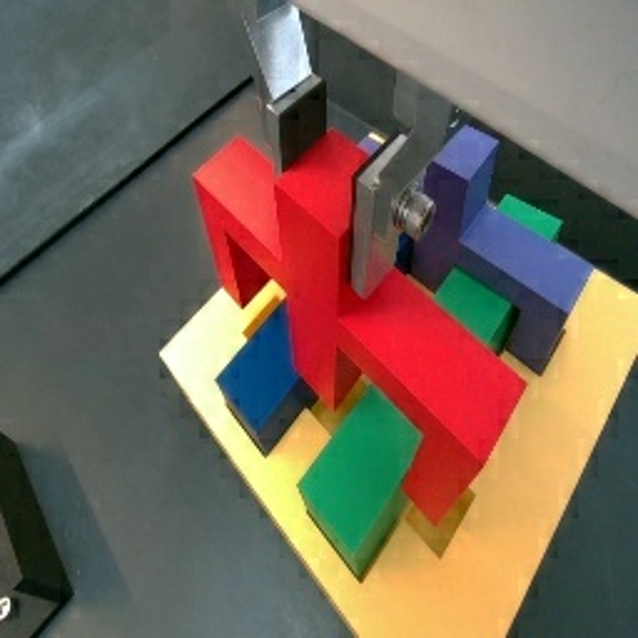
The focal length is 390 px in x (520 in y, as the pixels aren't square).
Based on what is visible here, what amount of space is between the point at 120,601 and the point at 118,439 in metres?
0.089

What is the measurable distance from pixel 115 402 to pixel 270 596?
174mm

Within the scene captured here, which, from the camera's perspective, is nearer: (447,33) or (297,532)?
(447,33)

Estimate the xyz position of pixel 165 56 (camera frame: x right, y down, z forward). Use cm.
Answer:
(-17.4, -23.4, 45.9)

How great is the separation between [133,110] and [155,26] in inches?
3.29

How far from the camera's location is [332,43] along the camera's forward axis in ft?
1.380

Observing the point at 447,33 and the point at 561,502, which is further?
the point at 561,502

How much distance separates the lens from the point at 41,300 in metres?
0.378

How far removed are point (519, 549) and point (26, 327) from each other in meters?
0.419

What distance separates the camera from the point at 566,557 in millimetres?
234

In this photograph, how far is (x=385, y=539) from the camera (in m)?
0.201

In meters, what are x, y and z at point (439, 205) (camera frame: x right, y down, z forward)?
(0.073, -0.049, 0.222)

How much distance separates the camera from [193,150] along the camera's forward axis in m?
0.454

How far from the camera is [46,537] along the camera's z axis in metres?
0.268

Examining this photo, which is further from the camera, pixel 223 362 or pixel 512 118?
pixel 223 362

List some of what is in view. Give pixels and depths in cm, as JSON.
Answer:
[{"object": "green block", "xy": [367, 469], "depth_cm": 17.2}, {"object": "blue block", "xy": [260, 375], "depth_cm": 22.0}]

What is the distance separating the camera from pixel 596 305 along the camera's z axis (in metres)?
0.245

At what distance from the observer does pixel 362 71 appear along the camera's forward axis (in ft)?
1.339
